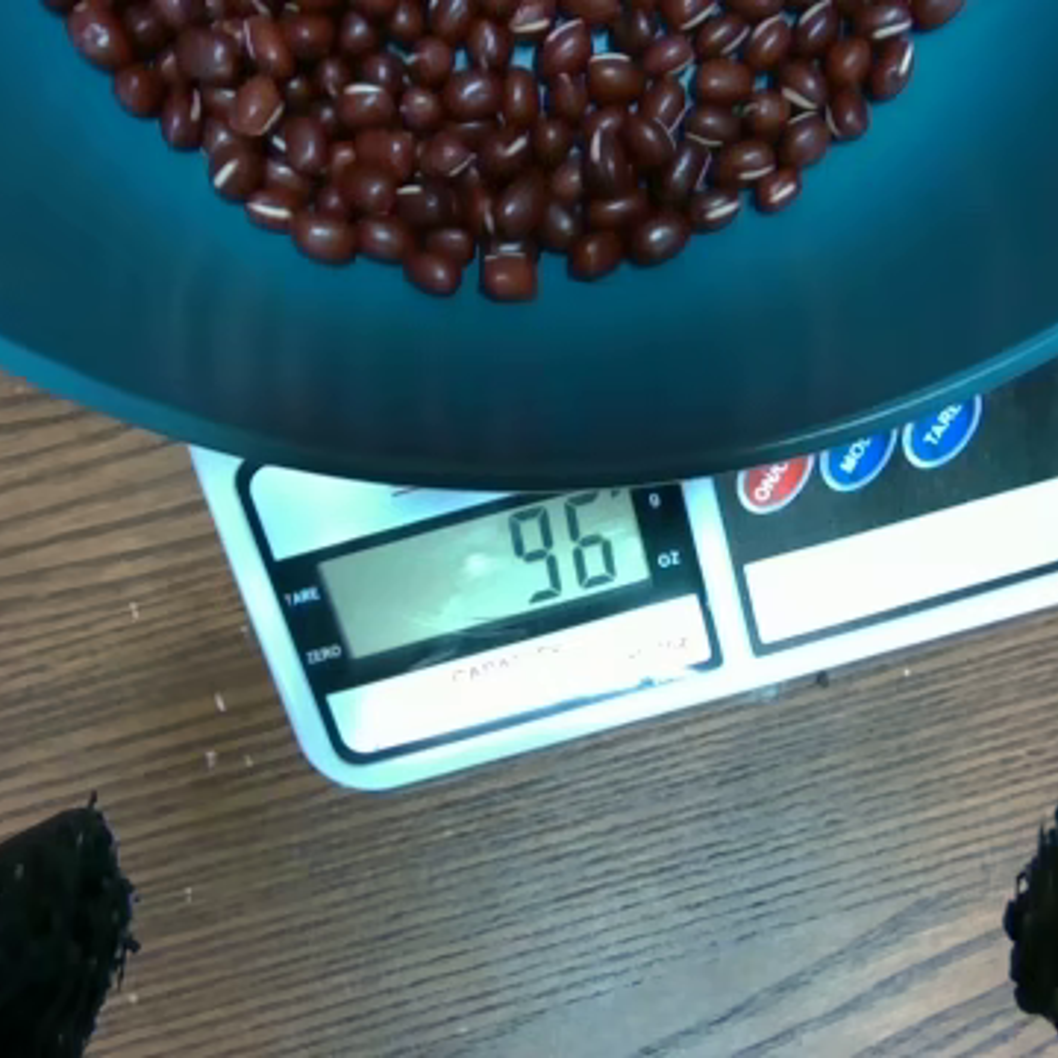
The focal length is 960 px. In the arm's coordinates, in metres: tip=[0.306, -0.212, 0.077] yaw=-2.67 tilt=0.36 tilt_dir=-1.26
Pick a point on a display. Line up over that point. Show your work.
Display: pixel (548, 553)
Where the gripper would land: (565, 689)
Error right in the image ≈ -0.003 m
Error up in the image ≈ 0.024 m
Image right, in the arm's axes = (cos(yaw), sin(yaw)) = (cos(-2.67), sin(-2.67)) = (-0.891, -0.454)
Image up, in the arm's axes = (-sin(yaw), cos(yaw)) = (0.454, -0.891)
Move = error right × image right + error up × image up = -0.003 × (-0.891, -0.454) + 0.024 × (0.454, -0.891) = (0.014, -0.020) m
New position = tip + move = (0.306, -0.212) + (0.014, -0.020) = (0.320, -0.232) m
Length of the move = √(0.014² + (-0.020)²) = 0.024 m
Lined up to begin with (within 0.02 m)? 0.024 ≥ 0.02, so no
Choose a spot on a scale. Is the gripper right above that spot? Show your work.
Scale: pixel (489, 621)
Where the gripper would land: (565, 689)
Error right in the image ≈ -0.013 m
Error up in the image ≈ 0.012 m
Image right, in the arm's axes = (cos(yaw), sin(yaw)) = (cos(-2.67), sin(-2.67)) = (-0.891, -0.454)
Image up, in the arm's axes = (-sin(yaw), cos(yaw)) = (0.454, -0.891)
Move = error right × image right + error up × image up = -0.013 × (-0.891, -0.454) + 0.012 × (0.454, -0.891) = (0.017, -0.005) m
New position = tip + move = (0.306, -0.212) + (0.017, -0.005) = (0.323, -0.217) m
Length of the move = √(0.017² + (-0.005)²) = 0.018 m
Lined up (within 0.02 m)? 0.018 < 0.02, so yes
